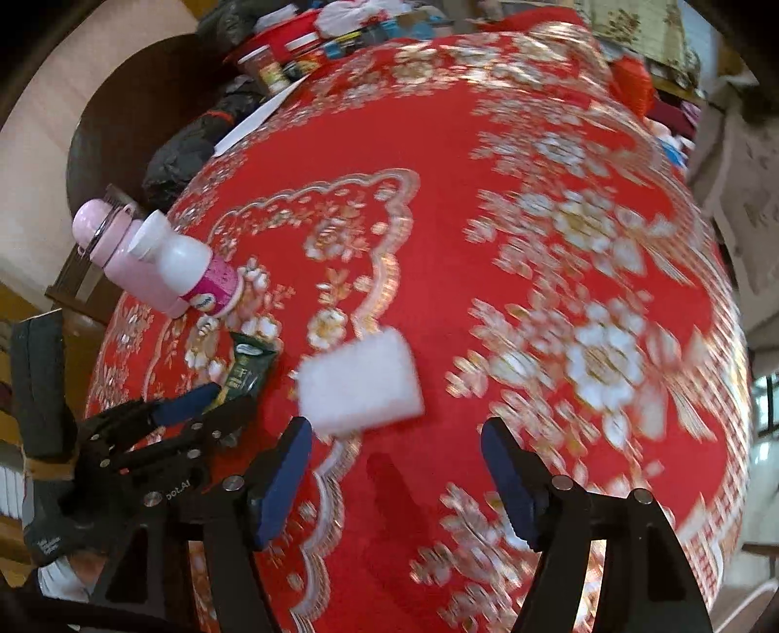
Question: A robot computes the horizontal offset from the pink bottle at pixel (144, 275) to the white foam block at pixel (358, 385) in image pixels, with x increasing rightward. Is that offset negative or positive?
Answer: positive

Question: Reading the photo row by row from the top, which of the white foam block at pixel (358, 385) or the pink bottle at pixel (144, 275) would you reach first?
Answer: the pink bottle

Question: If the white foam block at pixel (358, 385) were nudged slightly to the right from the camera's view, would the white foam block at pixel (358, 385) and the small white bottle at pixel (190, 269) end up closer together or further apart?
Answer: further apart

